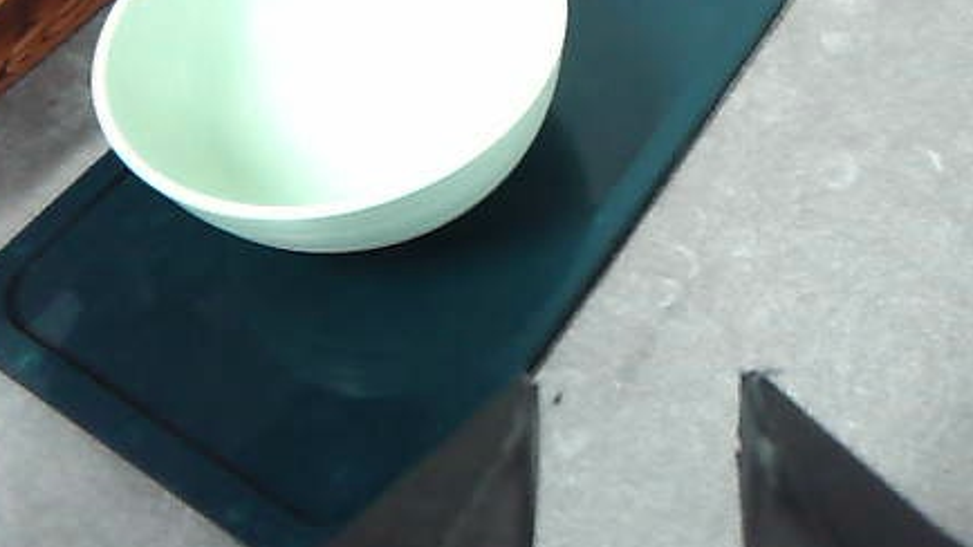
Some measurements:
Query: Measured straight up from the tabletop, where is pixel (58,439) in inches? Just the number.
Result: 0.0
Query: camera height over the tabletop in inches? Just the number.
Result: 10.9
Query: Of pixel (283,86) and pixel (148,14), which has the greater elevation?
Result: pixel (148,14)
